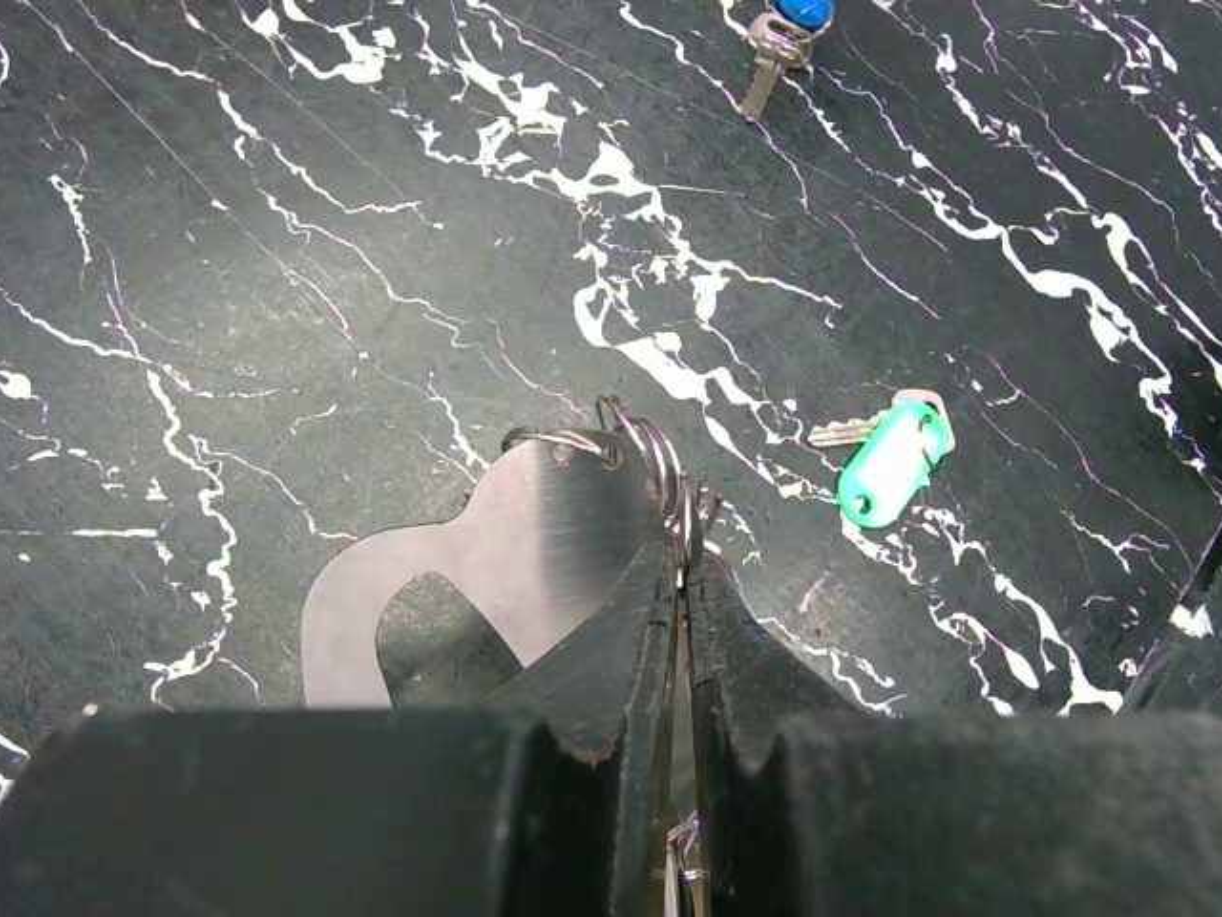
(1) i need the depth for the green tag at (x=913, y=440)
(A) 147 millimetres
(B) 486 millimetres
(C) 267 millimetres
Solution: (C)
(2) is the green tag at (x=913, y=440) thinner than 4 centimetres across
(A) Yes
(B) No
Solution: (A)
